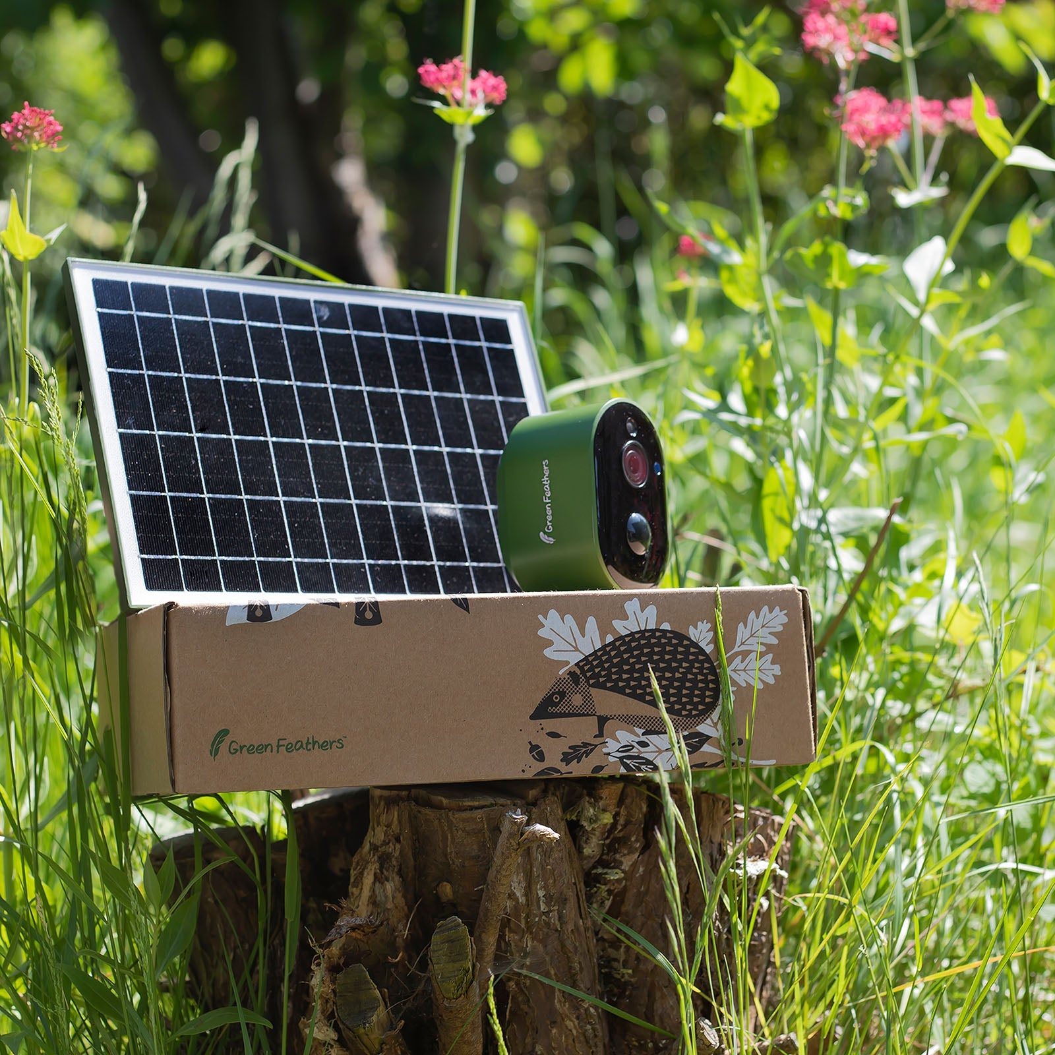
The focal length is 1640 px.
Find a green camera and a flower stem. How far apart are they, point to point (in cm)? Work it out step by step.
Green camera: pixel (585, 499), depth ≈ 79.1 cm
Flower stem: pixel (26, 287), depth ≈ 78.2 cm
Difference in the image plane ≈ 28.6 cm
Depth difference = 79.1 − 78.2 = 0.9 cm
Straight-line distance = √(difference in the image plane² + depth difference²) = √(28.6² + 0.9²) = 28.6 cm
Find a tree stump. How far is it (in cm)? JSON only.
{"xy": [494, 917], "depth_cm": 73.5}
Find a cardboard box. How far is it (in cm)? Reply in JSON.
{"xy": [457, 687], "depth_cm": 72.7}
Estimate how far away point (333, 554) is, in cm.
82.3
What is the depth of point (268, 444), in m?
0.838
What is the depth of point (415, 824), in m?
0.787
